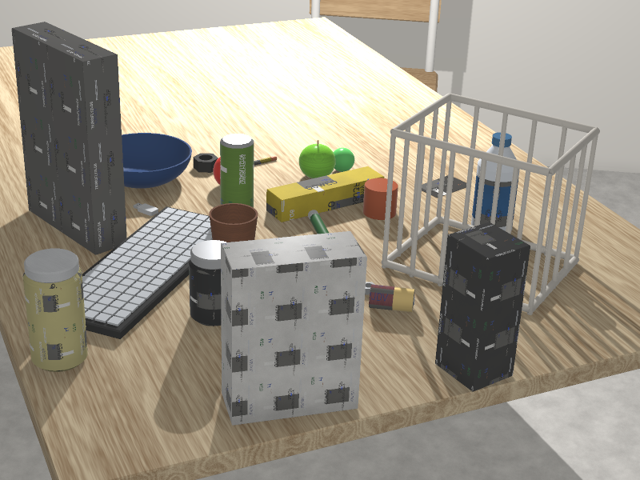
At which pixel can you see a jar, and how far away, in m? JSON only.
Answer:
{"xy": [55, 310], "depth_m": 1.359}

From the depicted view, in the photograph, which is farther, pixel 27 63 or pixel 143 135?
pixel 143 135

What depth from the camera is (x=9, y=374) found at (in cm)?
285.2

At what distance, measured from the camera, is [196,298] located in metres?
1.497

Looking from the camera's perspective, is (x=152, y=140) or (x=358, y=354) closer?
(x=358, y=354)

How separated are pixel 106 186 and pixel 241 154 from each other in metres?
0.219

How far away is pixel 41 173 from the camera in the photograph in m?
1.734

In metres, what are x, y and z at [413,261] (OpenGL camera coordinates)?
(0.137, -0.031, -1.642)

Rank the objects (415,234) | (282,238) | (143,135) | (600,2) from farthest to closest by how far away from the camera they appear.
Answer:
(600,2) → (143,135) → (415,234) → (282,238)

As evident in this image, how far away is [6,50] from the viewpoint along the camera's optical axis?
99.14 inches

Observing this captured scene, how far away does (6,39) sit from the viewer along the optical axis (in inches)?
164.00

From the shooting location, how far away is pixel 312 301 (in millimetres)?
1271

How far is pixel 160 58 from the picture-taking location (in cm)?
250.1

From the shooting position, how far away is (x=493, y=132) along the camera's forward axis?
217.8cm

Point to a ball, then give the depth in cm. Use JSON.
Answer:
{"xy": [343, 159], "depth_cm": 195.8}

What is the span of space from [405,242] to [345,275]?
18.65 inches

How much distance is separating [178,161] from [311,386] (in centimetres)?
73.9

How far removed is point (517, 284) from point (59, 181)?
0.732m

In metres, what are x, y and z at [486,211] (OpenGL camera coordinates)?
(0.263, 0.045, -1.770)
